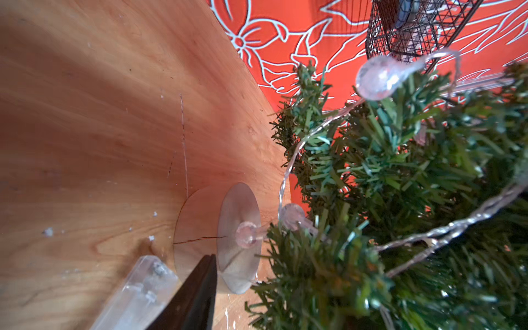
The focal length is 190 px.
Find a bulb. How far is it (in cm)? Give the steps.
Pixel: (382, 73)
Edge pixels: (368, 60), (396, 88)
Size in the image = sqrt((396 - 368)**2 + (88 - 60)**2) = 40 px
Physical size ~ 1.7 cm
Depth = focal length * physical size / size in the image = 190 * 1.7 / 40 = 8.1 cm
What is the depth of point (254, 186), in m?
0.384
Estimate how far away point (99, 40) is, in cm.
13.7
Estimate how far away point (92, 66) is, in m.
0.130
